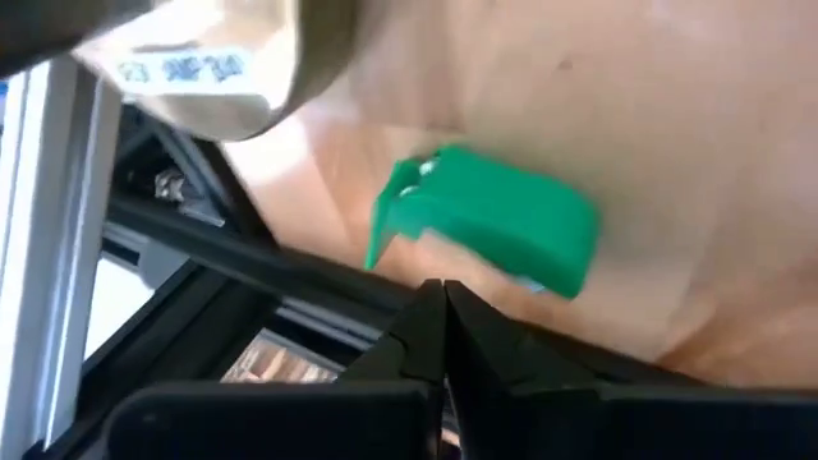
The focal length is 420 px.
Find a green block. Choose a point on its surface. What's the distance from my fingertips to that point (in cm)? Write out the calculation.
Where the fingertips would meet: pixel (449, 301), depth ~ 10.9 cm
Green block: pixel (492, 230), depth ~ 7.8 cm
Forward = object depth - fingertip depth = 7.8 - 10.9 = -3.1 cm
Right of the fingertips ~ 0.5 cm
Down from the fingertips ~ -1.9 cm
Straight-line distance = sqrt(forward**2 + right**2 + down**2) = sqrt((-3.1)**2 + 0.5**2 + (-1.9)**2) = 3.7 cm
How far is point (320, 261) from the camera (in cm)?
15.8
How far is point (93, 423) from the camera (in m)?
0.129
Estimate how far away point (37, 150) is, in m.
0.090
